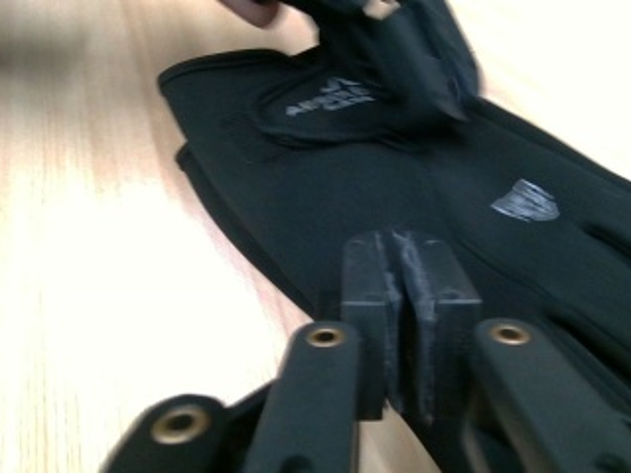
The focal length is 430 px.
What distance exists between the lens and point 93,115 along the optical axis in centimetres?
20.6

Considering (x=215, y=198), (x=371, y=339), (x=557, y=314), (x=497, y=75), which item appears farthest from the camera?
(x=497, y=75)

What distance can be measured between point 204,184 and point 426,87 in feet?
0.293

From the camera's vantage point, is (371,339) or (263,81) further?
(263,81)

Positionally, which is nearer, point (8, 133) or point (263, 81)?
point (263, 81)

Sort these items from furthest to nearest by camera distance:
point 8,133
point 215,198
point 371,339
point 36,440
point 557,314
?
point 8,133 > point 215,198 > point 36,440 > point 557,314 > point 371,339

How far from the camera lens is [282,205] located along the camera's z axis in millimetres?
145

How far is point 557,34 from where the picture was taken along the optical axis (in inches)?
7.56

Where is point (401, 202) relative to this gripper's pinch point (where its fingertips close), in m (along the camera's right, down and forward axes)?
(0.009, -0.018, 0.027)

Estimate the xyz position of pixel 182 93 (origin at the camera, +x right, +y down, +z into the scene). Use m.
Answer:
(-0.058, -0.063, 0.194)

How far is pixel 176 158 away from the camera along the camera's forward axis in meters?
0.182

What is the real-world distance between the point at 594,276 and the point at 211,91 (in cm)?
16.1

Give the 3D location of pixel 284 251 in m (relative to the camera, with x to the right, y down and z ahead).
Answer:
(-0.009, 0.005, 0.134)

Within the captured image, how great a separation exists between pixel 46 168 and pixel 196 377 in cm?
12.1

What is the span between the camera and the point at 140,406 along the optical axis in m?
0.132

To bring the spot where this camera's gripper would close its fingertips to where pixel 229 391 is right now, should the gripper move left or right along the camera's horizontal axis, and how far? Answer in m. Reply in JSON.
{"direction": "left", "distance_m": 0.044}

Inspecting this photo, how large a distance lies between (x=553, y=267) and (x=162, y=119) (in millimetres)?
170

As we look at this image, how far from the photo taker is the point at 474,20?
0.206 metres

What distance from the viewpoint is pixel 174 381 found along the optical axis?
13.4 cm

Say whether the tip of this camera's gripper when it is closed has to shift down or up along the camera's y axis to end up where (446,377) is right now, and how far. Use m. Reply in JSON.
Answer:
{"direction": "down", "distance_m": 0.017}

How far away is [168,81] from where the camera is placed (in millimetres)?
202

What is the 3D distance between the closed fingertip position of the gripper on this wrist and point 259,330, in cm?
5.1

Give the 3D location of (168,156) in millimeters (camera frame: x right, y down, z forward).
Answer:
(-61, -33, 185)

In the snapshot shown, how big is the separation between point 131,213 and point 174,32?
116 mm

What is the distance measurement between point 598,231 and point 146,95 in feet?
0.644

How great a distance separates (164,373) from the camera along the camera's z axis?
136 mm

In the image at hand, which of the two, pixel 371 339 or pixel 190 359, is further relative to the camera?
pixel 190 359
